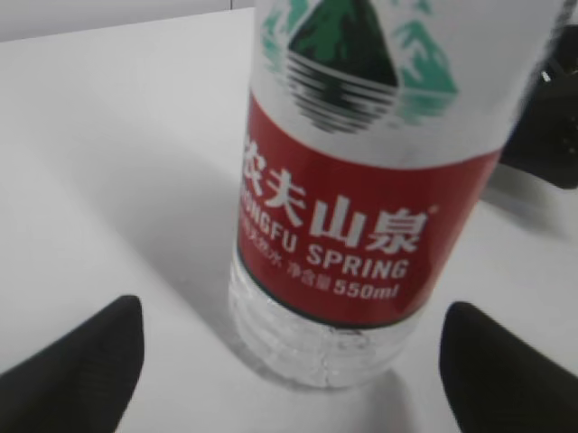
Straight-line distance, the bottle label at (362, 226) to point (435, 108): 2.9cm.
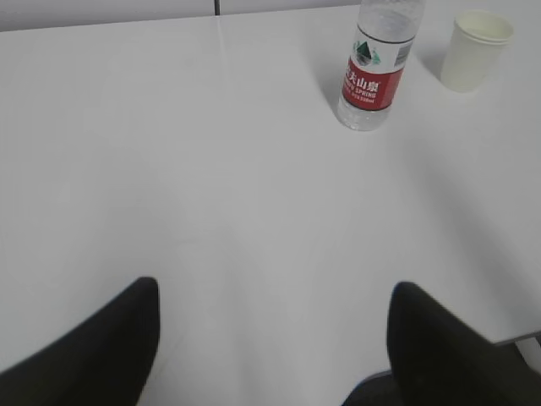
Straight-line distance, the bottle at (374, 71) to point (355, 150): 9.0cm.
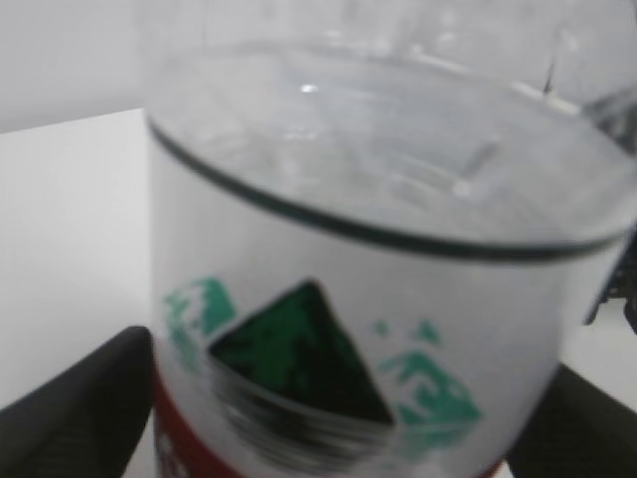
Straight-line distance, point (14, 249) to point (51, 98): 17.0cm.
